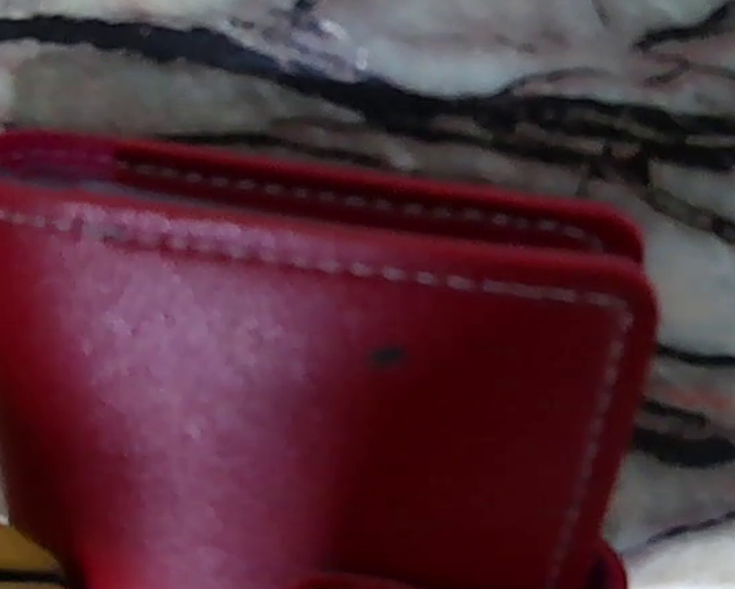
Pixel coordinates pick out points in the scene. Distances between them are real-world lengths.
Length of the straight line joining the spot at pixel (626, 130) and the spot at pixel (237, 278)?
Around 1.6in, point to point.
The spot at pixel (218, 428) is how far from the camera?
Its depth is about 3.7in.
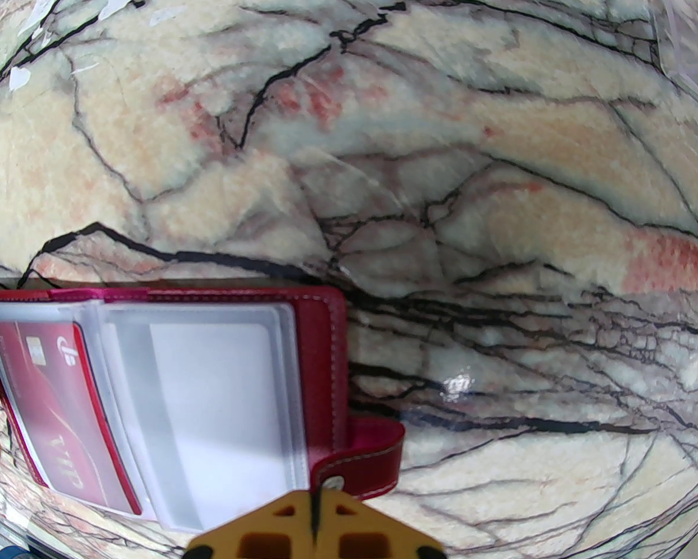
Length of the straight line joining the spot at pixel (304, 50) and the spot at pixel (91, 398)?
Around 5.1in, point to point.
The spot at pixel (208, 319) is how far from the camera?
Its depth is about 4.0in.
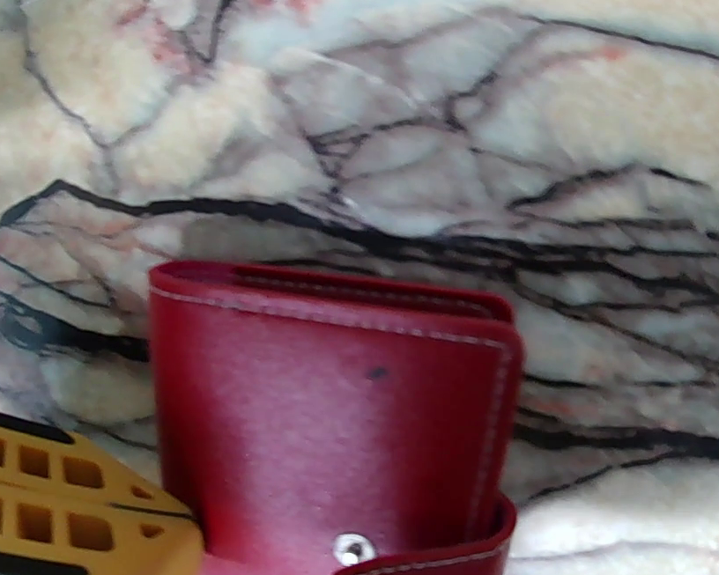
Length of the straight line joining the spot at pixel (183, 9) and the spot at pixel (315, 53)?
Around 1.4in, point to point.
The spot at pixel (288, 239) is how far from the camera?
Its depth is about 4.8in.
